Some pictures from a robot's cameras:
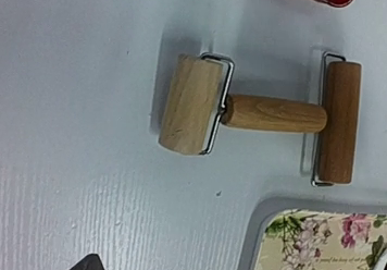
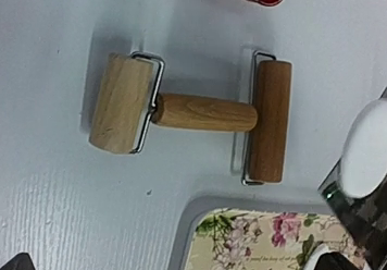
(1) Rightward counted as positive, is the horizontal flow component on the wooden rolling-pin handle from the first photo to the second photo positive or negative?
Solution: negative
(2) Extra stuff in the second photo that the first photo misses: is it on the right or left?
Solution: right
